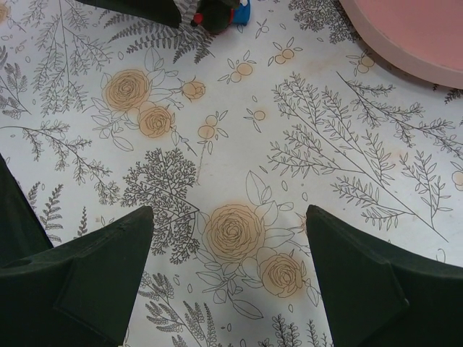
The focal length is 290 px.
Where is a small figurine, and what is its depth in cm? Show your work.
Location: (214, 14)
Opposite edges: (193, 17), (249, 17)
Size in pixels = 249 - 193 = 56 px
True size ≈ 4.6 cm
Distance = focal length * true size / size in pixels = 290 * 4.6 / 56 = 23.8 cm
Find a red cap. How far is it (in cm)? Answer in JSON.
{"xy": [198, 16], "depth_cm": 21.5}
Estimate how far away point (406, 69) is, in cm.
19.2
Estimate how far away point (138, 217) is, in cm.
12.8
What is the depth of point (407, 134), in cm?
19.7
